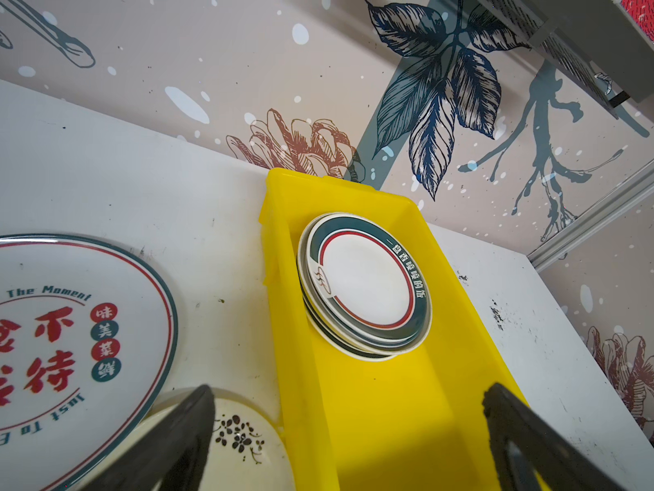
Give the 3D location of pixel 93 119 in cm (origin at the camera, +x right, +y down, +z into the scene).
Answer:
(-32.3, -16.5, 40.7)

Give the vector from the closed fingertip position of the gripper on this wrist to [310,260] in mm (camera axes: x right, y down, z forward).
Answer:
(-24, -33, 224)

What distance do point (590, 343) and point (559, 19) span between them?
0.719 m

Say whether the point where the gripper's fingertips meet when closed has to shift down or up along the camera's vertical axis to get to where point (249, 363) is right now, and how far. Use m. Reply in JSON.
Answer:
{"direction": "down", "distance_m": 0.064}

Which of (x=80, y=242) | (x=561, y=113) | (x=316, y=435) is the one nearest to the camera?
(x=316, y=435)

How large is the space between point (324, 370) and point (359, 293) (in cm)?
9.1

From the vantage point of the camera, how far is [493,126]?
1.649ft

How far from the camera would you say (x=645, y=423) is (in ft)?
1.731

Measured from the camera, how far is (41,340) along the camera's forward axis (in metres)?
0.243

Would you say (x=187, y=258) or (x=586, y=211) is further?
(x=586, y=211)

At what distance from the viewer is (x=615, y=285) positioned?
60.6cm

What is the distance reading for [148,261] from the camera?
31.8 centimetres

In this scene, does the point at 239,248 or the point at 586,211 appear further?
the point at 586,211

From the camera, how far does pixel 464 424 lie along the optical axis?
12.97 inches

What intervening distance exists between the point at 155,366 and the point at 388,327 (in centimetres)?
23.1

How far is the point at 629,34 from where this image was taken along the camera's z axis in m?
0.251

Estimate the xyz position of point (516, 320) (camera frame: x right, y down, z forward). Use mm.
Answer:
(392, 144, 540)

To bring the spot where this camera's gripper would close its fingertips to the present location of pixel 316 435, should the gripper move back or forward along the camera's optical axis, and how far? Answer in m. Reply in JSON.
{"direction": "forward", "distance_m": 0.098}

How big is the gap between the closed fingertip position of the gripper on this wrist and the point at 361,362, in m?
0.258

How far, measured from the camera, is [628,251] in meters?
0.594

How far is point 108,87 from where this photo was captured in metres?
0.413

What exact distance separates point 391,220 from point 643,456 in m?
0.589

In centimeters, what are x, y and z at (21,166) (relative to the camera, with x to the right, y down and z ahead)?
(-33.1, -8.1, 32.6)

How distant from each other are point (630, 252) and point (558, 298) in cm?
19.0

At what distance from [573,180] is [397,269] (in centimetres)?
54.8

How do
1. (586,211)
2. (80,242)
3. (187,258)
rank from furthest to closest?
1. (586,211)
2. (187,258)
3. (80,242)

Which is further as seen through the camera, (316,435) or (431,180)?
(431,180)
